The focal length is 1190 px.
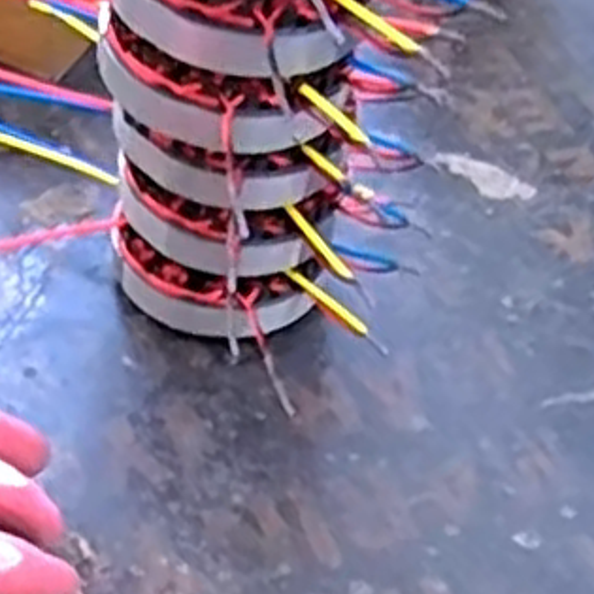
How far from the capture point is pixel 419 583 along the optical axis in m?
0.41

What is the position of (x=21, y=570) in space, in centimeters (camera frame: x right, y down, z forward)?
(-7.7, 7.6, 33.3)

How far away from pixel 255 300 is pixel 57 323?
0.264 feet

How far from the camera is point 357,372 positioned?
1.514ft

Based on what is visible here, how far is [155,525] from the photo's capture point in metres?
0.41

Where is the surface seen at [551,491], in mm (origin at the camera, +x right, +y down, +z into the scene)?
(91, 69, 437)

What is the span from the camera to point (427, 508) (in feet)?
1.39

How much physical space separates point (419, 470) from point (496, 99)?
0.746ft

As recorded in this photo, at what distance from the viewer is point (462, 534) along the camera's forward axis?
41.8 cm

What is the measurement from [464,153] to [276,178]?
17.4 cm

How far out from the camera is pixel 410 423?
44.8 cm

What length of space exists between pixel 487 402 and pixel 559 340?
49 millimetres

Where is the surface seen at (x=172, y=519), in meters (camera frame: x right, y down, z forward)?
(-0.043, 0.076, 0.410)

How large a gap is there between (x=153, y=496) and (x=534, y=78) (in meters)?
0.31

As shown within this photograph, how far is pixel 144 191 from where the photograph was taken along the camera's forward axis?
1.406 feet

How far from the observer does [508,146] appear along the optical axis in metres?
0.56

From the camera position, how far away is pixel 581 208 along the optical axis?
54.2 cm
